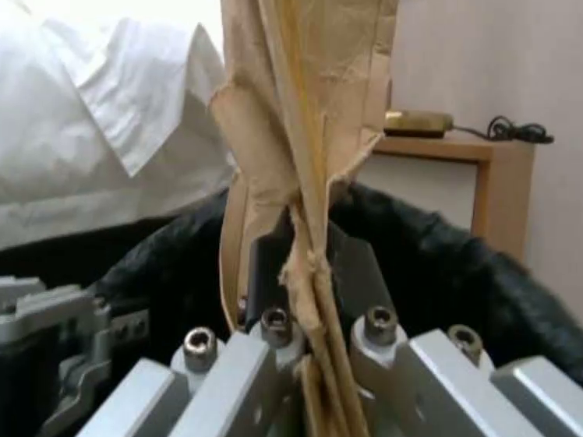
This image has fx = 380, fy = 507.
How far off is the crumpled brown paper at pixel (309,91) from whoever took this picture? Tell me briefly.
About 12.2 cm from the camera.

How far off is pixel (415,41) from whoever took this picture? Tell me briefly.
About 86.3 cm from the camera.

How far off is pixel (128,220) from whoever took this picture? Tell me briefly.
About 52.6 cm from the camera.

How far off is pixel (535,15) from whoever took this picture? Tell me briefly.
About 72.8 cm from the camera.

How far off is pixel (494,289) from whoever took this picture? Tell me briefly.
About 19.8 cm from the camera.

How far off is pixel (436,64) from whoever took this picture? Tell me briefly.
About 84.0 cm from the camera.

